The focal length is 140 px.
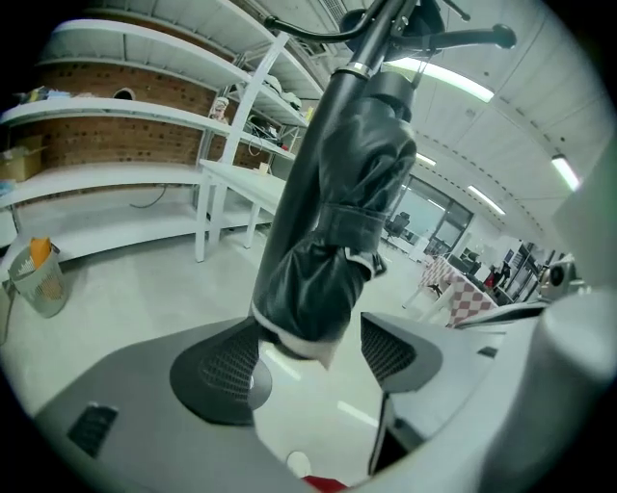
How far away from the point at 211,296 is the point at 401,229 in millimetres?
5077

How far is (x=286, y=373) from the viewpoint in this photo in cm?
64.1

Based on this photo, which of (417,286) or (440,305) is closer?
(440,305)

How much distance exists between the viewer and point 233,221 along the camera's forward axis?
138.9cm

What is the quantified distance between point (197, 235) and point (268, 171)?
147.5 centimetres

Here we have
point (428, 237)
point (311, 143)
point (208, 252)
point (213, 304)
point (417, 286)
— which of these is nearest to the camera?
point (311, 143)

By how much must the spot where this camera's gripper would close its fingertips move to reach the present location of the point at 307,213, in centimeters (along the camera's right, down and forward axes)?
(-1.2, -8.8, 4.3)

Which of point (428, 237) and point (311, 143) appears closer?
point (311, 143)

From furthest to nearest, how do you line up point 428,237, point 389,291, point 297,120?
1. point 428,237
2. point 389,291
3. point 297,120

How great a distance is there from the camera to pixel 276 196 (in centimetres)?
49.5

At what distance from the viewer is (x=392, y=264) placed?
291.2 centimetres

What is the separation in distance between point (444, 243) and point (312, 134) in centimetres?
625.2

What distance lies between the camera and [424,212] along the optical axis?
4.219m

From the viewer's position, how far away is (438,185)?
3719 mm

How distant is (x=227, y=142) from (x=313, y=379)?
167.9 cm

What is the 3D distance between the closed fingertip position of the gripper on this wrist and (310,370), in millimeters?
893

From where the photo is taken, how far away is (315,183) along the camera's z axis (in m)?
0.141

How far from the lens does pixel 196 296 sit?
756 mm

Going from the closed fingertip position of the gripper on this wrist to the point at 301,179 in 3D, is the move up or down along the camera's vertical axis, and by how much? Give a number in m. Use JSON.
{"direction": "up", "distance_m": 0.121}

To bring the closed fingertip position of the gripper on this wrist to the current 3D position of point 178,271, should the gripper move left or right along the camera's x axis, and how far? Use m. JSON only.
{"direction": "left", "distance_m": 0.943}

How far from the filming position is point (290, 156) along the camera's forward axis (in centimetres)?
150.3

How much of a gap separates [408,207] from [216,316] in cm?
569.7

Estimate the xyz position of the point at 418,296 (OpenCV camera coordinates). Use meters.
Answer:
(1.833, 0.858, 2.061)

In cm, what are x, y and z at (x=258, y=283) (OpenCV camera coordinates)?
(-7.5, 5.6, 20.2)

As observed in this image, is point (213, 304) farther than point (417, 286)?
No

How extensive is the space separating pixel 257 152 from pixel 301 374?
2357 mm

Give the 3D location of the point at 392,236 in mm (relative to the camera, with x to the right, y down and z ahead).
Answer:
(2740, -306, 4467)
